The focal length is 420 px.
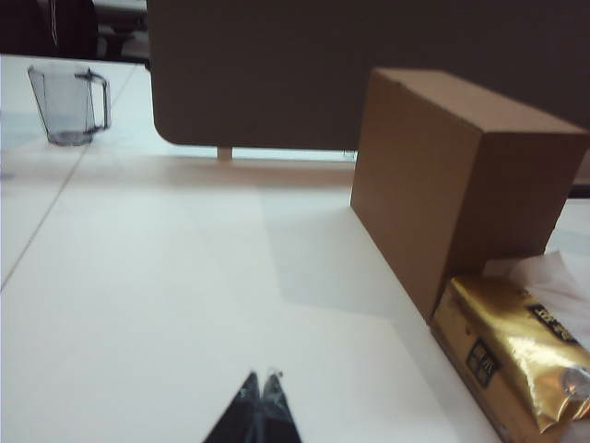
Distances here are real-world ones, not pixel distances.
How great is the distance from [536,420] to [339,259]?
0.237m

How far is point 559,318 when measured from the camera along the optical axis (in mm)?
294

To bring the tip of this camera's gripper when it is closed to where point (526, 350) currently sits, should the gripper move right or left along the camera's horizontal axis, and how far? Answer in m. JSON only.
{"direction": "right", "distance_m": 0.153}

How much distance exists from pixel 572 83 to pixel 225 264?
66.3cm

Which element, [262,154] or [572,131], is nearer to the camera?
[572,131]

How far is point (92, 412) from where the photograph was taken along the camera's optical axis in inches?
10.35

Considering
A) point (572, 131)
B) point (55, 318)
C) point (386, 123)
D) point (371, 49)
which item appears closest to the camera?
point (572, 131)

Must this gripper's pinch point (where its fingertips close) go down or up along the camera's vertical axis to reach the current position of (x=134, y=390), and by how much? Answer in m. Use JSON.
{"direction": "down", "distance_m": 0.074}

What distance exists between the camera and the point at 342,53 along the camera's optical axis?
605mm

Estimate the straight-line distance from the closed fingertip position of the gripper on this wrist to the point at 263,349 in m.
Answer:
0.238

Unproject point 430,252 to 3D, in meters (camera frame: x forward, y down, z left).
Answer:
(0.360, 0.026, -0.110)

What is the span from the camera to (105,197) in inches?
20.05

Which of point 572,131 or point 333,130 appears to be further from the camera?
point 333,130

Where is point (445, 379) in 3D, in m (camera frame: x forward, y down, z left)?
(0.318, 0.119, -0.108)

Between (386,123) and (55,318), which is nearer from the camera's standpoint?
(55,318)

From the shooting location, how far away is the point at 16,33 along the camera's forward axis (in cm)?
185.8

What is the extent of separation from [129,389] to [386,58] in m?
0.547

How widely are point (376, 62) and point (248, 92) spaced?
195mm

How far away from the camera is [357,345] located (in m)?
0.338

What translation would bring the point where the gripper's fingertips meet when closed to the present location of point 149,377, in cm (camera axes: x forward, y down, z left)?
(19.6, 6.9, 9.7)

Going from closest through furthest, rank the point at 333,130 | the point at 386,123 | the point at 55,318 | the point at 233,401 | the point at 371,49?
1. the point at 233,401
2. the point at 55,318
3. the point at 386,123
4. the point at 371,49
5. the point at 333,130

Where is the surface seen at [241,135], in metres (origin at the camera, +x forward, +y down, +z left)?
(0.638, -0.133, 0.094)

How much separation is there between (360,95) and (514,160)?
0.378 metres

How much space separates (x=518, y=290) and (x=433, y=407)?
108 mm

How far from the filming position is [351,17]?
1.913ft

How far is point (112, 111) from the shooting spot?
2.700 ft

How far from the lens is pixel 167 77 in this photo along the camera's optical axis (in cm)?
57.8
